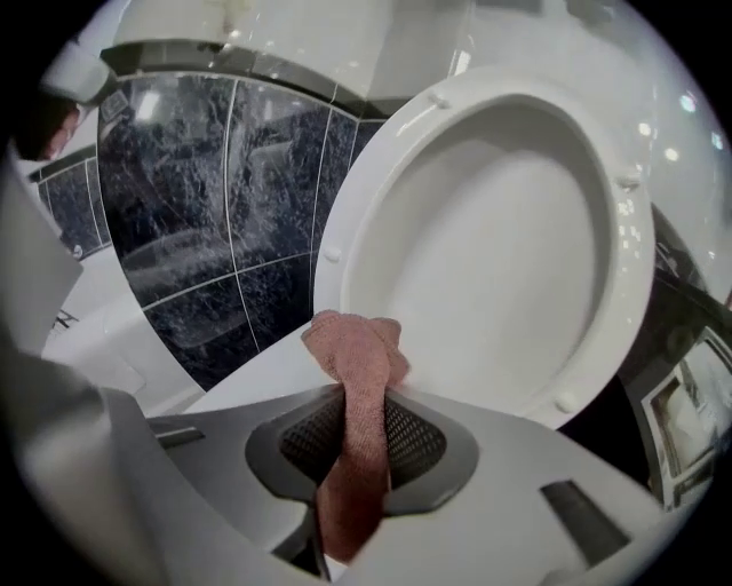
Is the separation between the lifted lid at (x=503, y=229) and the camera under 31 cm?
yep
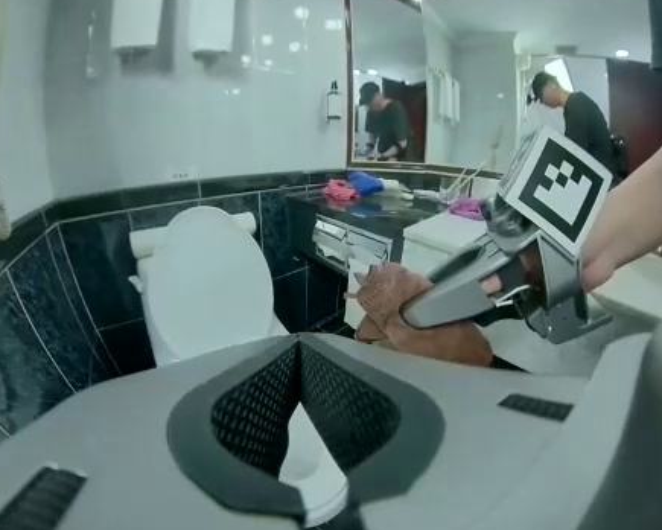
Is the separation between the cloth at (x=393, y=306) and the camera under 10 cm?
nope
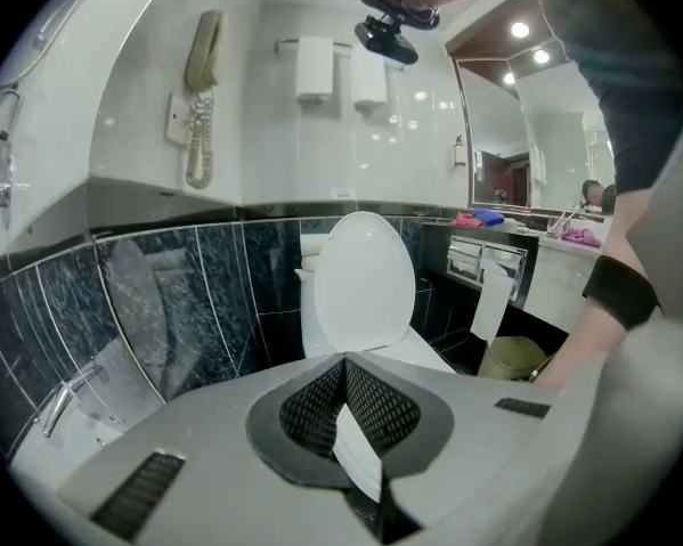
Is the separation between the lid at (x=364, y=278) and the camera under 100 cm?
yep
